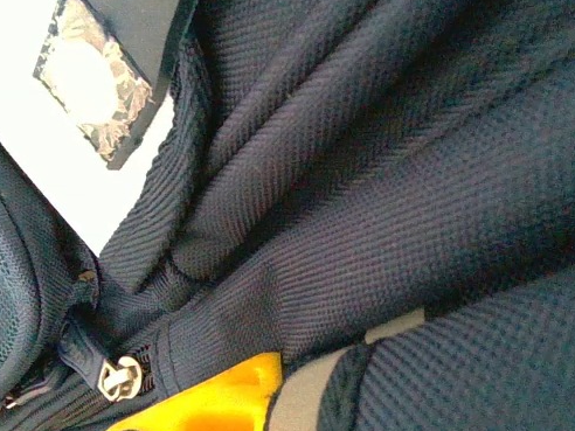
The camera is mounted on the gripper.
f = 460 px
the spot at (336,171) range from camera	3 inches.
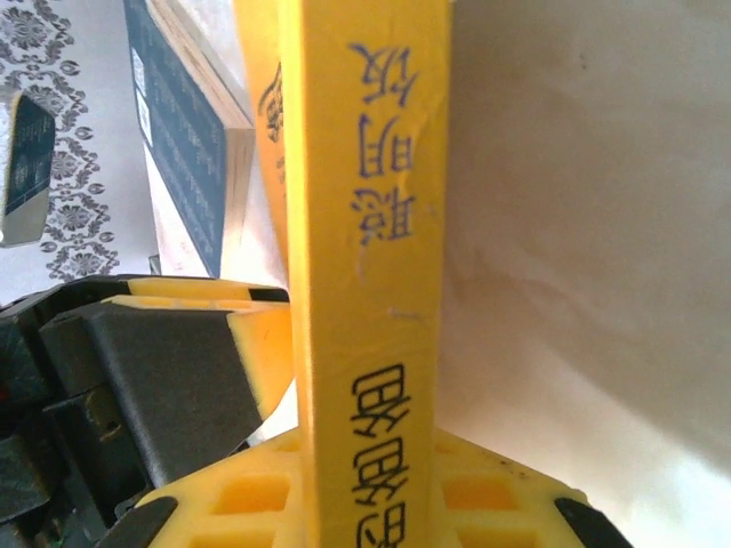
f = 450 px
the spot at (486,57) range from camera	4 inches.
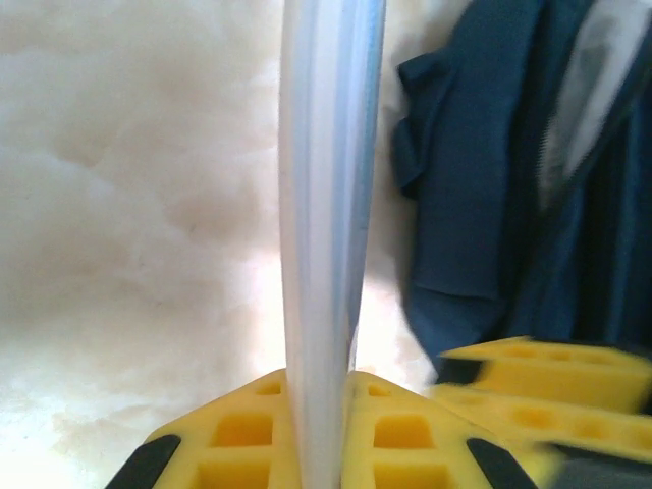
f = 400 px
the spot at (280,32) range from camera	6 inches.
